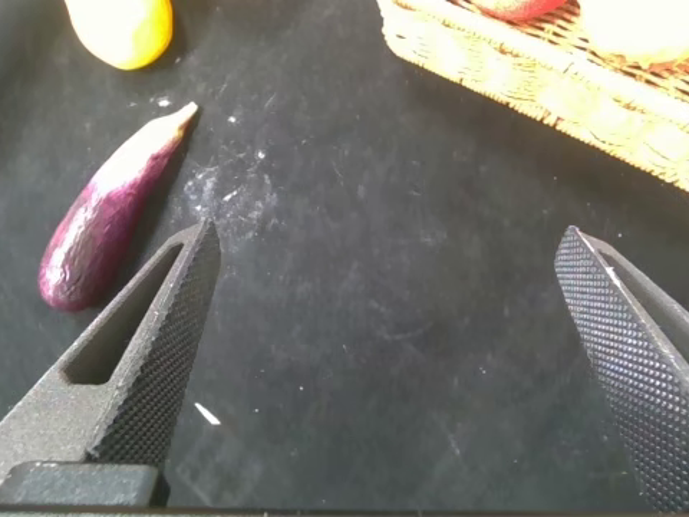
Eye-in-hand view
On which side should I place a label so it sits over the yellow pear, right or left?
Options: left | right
left
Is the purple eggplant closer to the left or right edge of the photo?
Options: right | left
left
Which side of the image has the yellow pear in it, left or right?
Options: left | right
left
